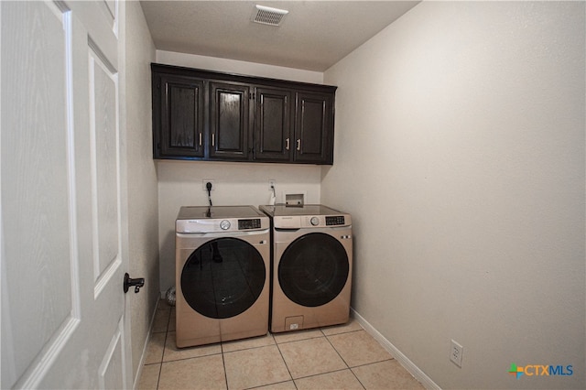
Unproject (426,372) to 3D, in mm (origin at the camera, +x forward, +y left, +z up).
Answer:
(1719, -833, -1108)

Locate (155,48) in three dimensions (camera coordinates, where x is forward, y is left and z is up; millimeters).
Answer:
(2484, 1246, 1329)

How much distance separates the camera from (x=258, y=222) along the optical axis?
6.79ft

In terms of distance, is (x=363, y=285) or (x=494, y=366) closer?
(x=494, y=366)

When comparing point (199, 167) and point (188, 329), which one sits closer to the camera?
point (188, 329)

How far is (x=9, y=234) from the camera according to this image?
385 mm

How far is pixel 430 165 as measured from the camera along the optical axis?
5.47 feet

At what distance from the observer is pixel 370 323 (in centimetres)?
228

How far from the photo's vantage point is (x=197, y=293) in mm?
1968

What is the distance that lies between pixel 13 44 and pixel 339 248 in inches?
85.0

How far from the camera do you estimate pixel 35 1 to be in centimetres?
44

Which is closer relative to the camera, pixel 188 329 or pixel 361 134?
pixel 188 329

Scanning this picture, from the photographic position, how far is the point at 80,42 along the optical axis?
24.0 inches

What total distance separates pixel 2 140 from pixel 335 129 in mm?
2628

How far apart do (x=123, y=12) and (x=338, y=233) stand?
190 centimetres

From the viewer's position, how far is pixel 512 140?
4.03 feet

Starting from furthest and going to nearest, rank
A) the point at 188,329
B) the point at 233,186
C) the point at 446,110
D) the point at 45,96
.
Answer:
the point at 233,186, the point at 188,329, the point at 446,110, the point at 45,96

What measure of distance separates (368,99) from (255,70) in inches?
48.8

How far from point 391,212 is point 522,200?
869 millimetres

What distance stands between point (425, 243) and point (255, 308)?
4.33 ft

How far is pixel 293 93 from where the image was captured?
8.59 feet

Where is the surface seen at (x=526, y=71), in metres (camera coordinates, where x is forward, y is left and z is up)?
(1.18, -1.00, 0.53)

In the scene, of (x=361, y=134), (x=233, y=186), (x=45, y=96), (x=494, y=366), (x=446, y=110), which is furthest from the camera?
(x=233, y=186)
